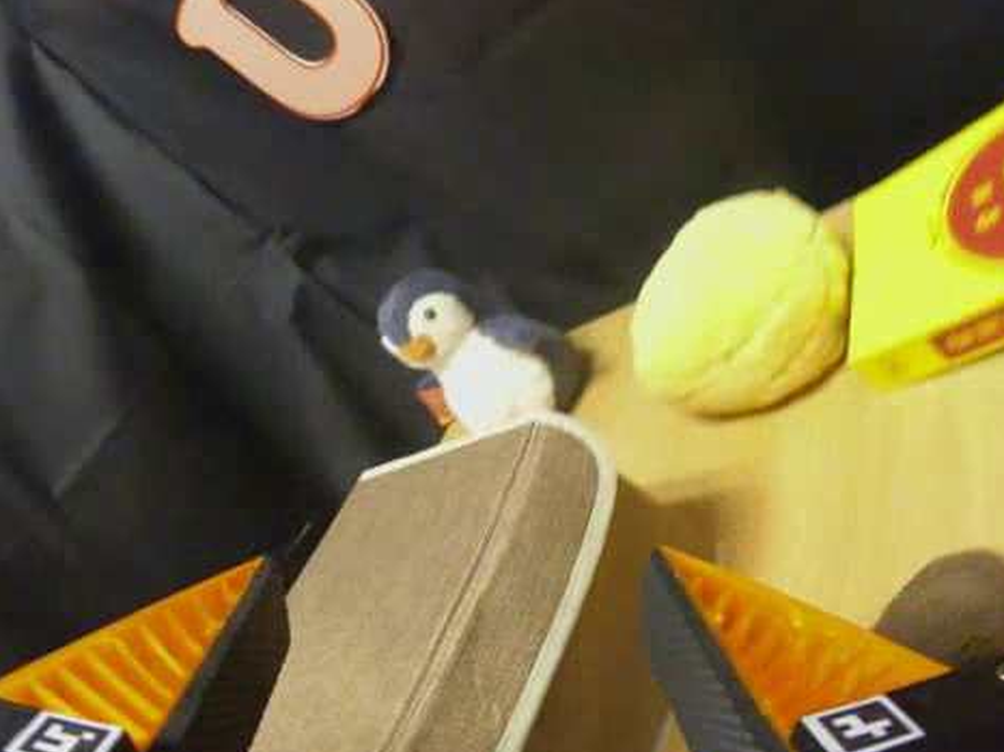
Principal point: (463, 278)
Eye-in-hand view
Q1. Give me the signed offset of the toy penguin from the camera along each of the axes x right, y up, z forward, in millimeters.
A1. (37, -89, 626)

